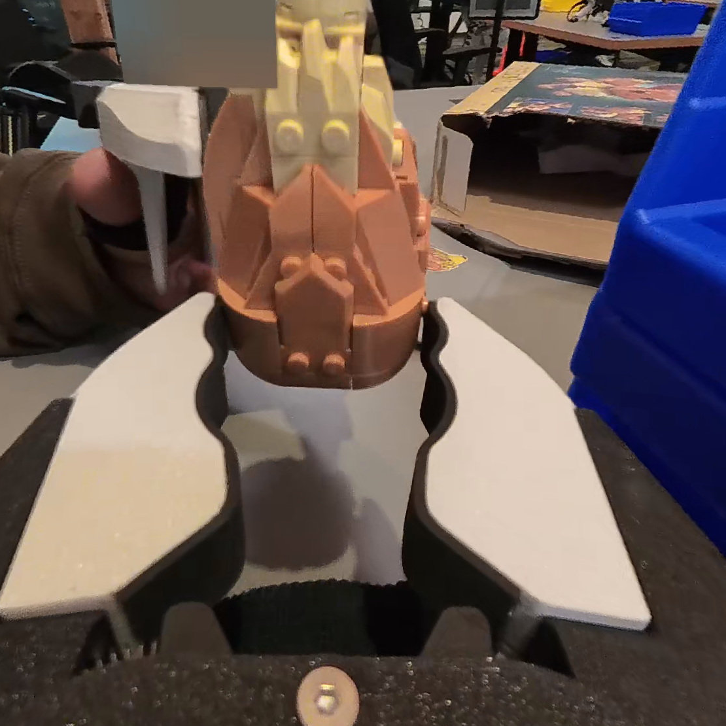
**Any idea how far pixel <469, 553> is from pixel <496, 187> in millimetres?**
Around 486mm.

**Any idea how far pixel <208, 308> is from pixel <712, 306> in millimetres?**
Around 114mm.

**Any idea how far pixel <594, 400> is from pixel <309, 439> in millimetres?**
Around 126mm.

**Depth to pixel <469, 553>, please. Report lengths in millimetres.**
71mm from the camera.

